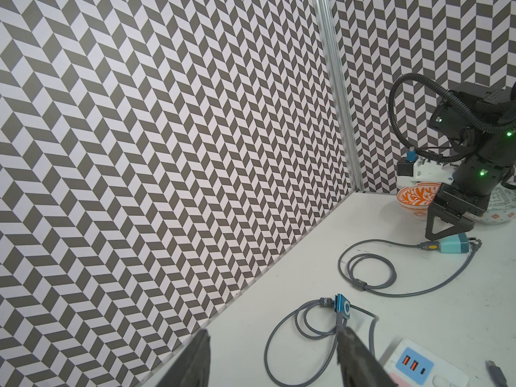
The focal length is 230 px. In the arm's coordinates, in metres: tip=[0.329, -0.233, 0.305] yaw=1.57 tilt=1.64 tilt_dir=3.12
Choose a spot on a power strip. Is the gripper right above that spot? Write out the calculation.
Power strip: at (420, 372)
Where the gripper would land: below the image
Gap right in the image: about 0.114 m
Gap up in the image: about 0.131 m
Image right, in the arm's axes = (cos(yaw), sin(yaw)) = (cos(1.57), sin(1.57)) = (0.001, 1.000)
Image up, in the arm's axes = (-sin(yaw), cos(yaw)) = (-1.000, 0.001)
Move = gap right * image right + gap up * image up = 0.114 * (0.001, 1.000) + 0.131 * (-1.000, 0.001) = (-0.131, 0.114) m
Target = tip + move = (0.329, -0.233) + (-0.131, 0.114) = (0.198, -0.119) m
Distance to move = sqrt((-0.131)^2 + 0.114^2) = 0.174 m
Lined up (within 0.02 m)? 0.174 >= 0.02, so no
